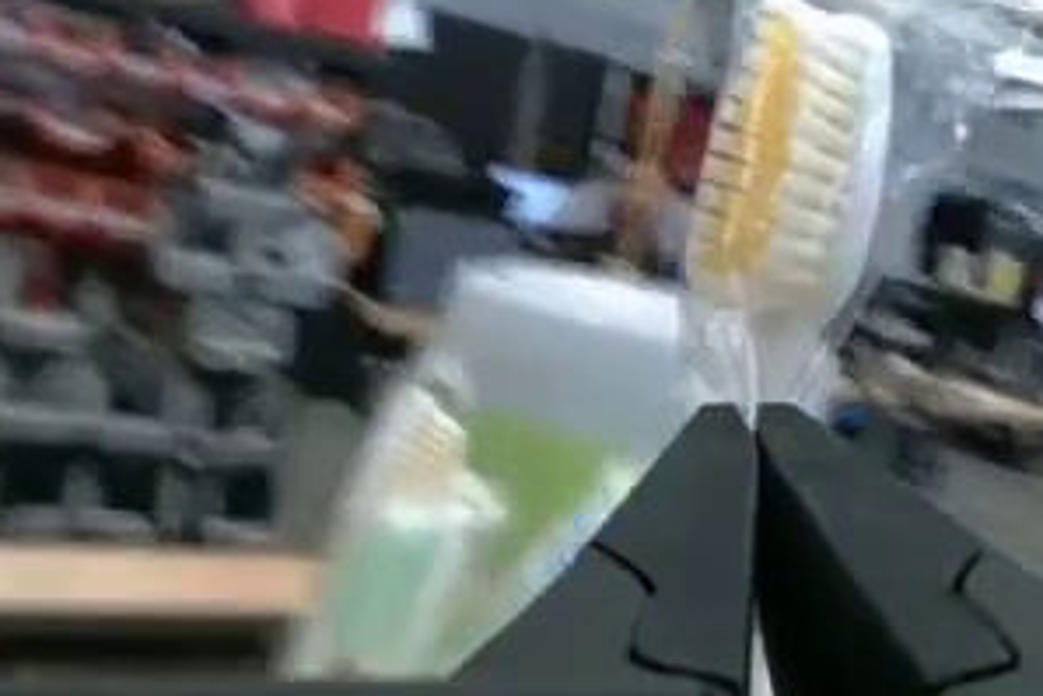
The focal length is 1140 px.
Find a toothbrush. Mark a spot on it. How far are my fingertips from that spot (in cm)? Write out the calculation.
Where the fingertips would meet: pixel (745, 446), depth ≈ 10.9 cm
Toothbrush: pixel (789, 197), depth ≈ 11.3 cm
Forward = object depth − fingertip depth = 11.3 − 10.9 = 0.4 cm
Right of the fingertips ≈ 0.5 cm
Down from the fingertips ≈ -2.4 cm
Total distance = √(forward² + right² + down²) = √(0.4² + 0.5² + (-2.4)²) = 2.5 cm
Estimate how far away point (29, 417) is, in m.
1.875
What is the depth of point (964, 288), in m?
5.265
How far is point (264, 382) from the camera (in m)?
2.018
